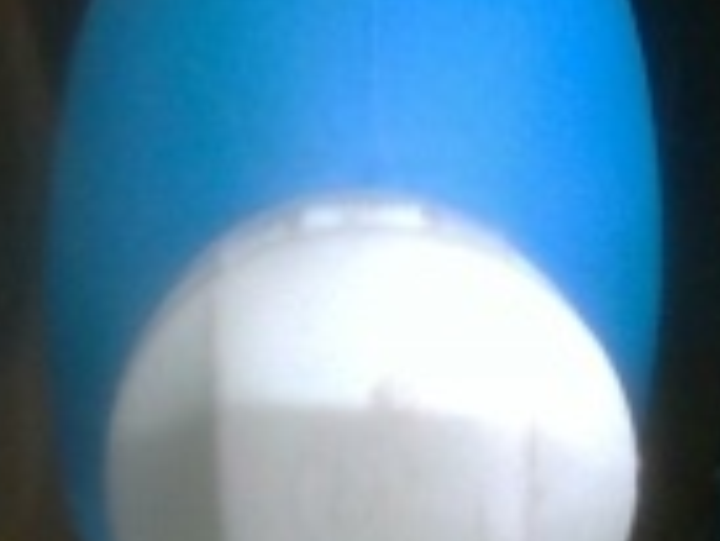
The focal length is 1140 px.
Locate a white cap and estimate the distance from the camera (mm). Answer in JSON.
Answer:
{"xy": [370, 522], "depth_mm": 63}

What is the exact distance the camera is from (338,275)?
0.212 ft

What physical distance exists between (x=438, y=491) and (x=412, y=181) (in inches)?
0.78

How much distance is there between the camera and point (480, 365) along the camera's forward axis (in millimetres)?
64

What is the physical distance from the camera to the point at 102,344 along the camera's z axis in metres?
0.07

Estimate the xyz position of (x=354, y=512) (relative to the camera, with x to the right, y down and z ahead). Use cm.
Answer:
(0.0, 1.3, 6.3)

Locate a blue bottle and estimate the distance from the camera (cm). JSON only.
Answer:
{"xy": [354, 154], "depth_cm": 7.2}

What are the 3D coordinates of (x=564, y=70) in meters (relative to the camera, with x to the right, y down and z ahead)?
(0.013, -0.013, 0.079)

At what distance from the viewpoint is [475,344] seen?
0.06 meters

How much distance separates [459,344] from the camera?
64 millimetres

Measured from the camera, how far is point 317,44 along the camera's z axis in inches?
2.93

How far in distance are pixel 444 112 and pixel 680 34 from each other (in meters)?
0.10

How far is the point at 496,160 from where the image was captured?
7.4 cm

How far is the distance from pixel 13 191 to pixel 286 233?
3.69 inches

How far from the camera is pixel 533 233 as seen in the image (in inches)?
2.93
